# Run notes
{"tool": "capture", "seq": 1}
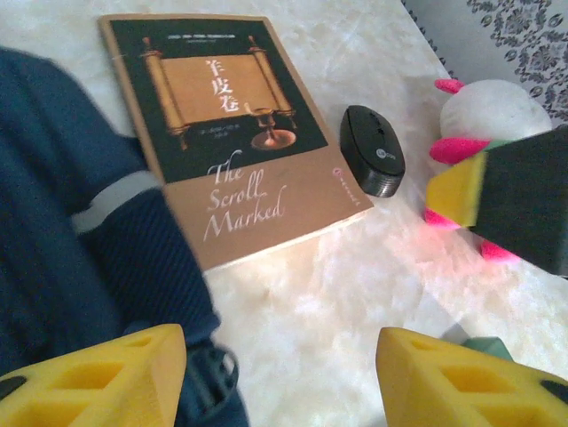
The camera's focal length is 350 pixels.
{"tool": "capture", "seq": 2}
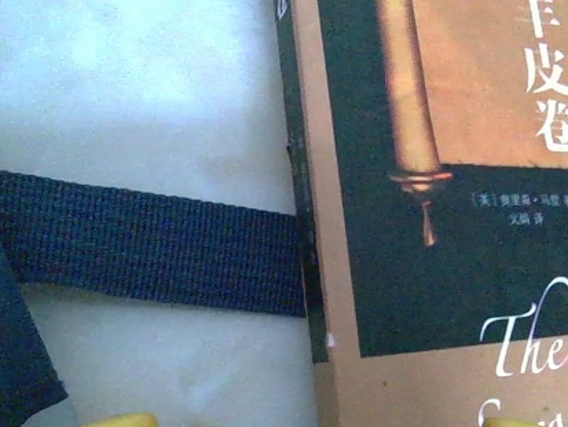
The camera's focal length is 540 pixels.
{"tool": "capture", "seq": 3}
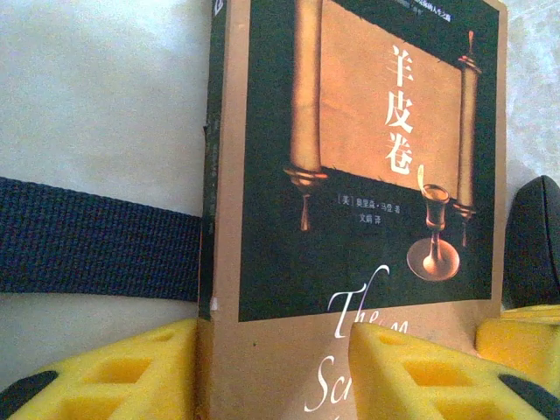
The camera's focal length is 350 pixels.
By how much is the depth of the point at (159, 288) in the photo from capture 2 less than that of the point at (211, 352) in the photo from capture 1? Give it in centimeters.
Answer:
4.4cm
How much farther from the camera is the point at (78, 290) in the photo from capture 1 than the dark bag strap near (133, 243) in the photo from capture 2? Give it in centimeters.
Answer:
2.9cm
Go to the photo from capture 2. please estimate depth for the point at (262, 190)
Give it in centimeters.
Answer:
13.6cm
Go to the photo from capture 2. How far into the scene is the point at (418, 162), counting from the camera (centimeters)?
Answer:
13.0cm
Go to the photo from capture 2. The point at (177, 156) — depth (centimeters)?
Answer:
13.4cm
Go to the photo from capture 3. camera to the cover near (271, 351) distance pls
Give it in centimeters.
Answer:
9.1cm
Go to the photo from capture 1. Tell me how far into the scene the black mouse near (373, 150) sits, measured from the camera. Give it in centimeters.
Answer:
30.5cm
